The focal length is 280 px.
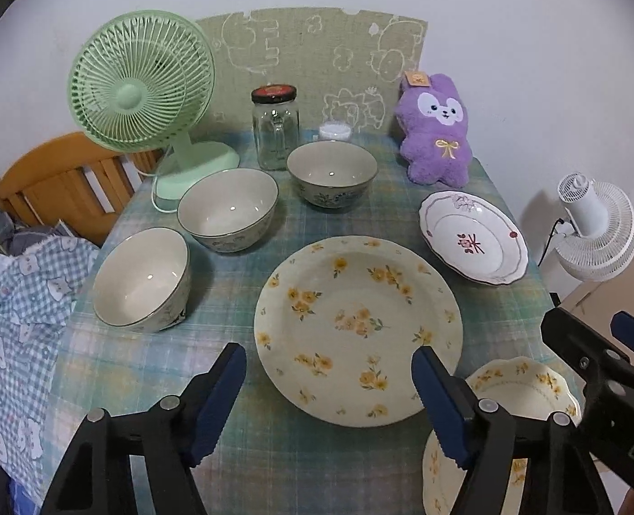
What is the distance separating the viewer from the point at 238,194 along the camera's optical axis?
35.2cm

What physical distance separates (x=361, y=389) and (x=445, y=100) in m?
0.466

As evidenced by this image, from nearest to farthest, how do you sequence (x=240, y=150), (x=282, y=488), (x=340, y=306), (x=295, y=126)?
1. (x=282, y=488)
2. (x=340, y=306)
3. (x=295, y=126)
4. (x=240, y=150)

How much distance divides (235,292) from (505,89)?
24.87 inches

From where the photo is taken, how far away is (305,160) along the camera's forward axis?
0.386 meters

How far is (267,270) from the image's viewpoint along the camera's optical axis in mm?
330

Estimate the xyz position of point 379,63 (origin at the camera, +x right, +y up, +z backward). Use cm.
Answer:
(11.0, 36.1, -41.5)

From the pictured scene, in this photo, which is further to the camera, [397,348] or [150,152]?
[150,152]

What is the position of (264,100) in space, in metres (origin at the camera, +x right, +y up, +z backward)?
(-0.079, 0.233, -0.361)

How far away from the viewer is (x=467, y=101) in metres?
0.445

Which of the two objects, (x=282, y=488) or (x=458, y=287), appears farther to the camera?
(x=458, y=287)

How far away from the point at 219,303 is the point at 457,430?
282 mm

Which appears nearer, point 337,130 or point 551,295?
point 337,130

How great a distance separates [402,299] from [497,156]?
50.9 centimetres

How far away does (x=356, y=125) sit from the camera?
1.716 ft

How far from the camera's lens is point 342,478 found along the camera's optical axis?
187mm

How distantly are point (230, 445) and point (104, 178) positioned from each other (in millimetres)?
721

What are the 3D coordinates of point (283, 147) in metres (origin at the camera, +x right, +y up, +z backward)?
(-0.054, 0.175, -0.416)

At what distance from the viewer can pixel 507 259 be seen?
32.6cm

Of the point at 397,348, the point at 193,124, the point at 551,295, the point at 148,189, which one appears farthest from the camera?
the point at 551,295

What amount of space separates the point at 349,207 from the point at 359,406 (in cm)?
27.8

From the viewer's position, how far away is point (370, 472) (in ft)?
0.622

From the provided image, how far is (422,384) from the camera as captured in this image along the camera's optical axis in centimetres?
9.2
